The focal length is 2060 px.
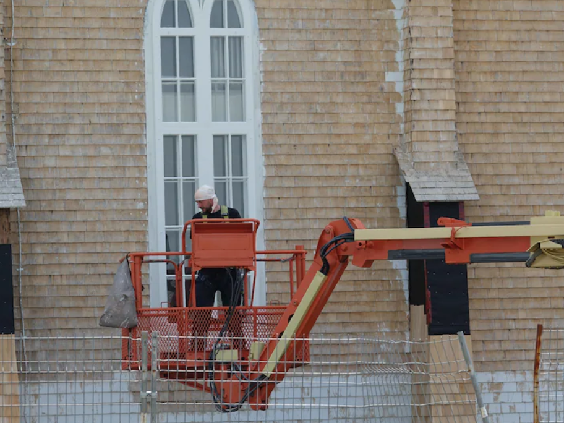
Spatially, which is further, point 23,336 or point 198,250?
point 23,336

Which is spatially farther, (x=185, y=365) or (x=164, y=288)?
(x=164, y=288)

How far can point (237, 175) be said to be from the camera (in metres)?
24.2

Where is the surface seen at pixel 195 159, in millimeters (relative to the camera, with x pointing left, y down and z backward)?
(1013, -602, -24057)

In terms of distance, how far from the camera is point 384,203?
2429 cm

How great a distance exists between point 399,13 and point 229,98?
2.29 m

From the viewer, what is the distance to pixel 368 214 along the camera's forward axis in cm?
2419

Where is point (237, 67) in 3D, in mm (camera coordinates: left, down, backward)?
(520, -1692, -24294)

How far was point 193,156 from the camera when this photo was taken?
2409 centimetres

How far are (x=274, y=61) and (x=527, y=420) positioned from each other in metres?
5.16

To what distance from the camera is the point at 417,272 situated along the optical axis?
23.6 m

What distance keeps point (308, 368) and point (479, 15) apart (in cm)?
472

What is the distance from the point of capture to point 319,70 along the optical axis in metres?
24.3

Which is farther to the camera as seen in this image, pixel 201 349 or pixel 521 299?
pixel 521 299

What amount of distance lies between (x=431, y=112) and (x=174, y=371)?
666 cm

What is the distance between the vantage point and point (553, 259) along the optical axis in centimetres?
1473

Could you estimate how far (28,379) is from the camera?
2294 cm

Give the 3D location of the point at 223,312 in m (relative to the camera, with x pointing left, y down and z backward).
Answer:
(0.55, 0.96, -19.59)

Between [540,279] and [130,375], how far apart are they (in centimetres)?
535

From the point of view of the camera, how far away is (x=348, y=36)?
24.4 metres

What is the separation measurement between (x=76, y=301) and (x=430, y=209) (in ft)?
13.4
